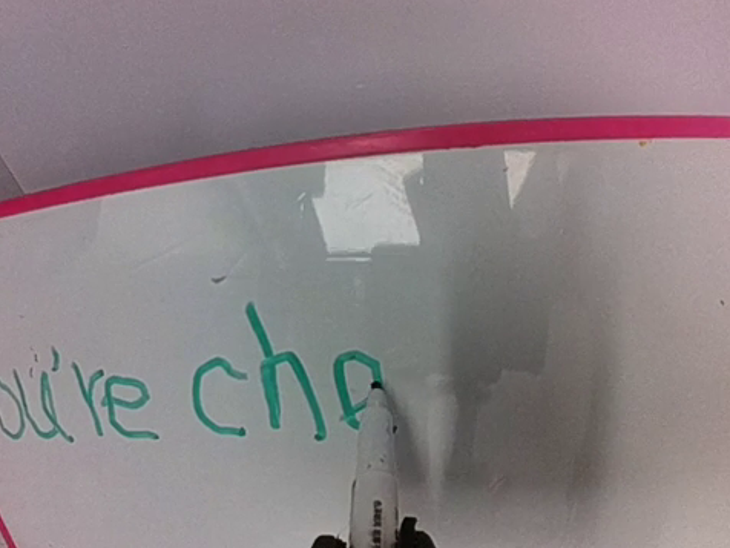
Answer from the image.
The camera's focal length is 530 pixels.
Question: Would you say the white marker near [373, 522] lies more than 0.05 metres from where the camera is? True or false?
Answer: true

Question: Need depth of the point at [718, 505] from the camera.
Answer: 0.137 metres

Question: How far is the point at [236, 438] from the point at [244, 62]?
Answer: 0.472 metres

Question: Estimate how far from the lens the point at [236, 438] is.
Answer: 0.161 metres

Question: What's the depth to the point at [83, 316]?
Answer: 0.160 metres

